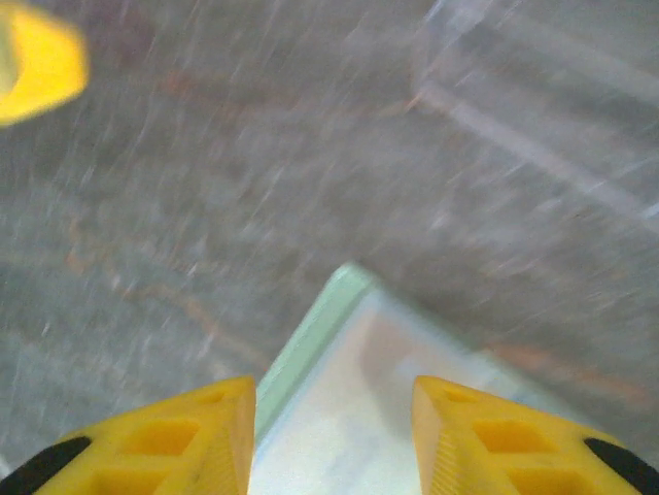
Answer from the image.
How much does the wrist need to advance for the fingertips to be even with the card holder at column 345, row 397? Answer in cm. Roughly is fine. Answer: ~4 centimeters.
